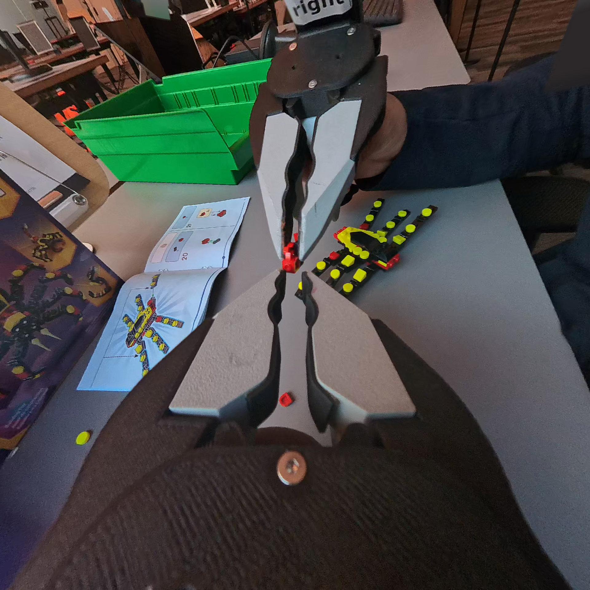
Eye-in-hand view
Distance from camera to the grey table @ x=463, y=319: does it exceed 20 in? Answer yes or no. No
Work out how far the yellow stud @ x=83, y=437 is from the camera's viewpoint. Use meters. ~0.178 m
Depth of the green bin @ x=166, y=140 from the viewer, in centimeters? ~34.6 cm
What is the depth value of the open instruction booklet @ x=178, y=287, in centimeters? ~24.0 cm
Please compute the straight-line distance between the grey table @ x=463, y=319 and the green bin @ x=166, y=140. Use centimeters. ~41.7 cm
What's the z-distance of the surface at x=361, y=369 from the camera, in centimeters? ~7.5 cm
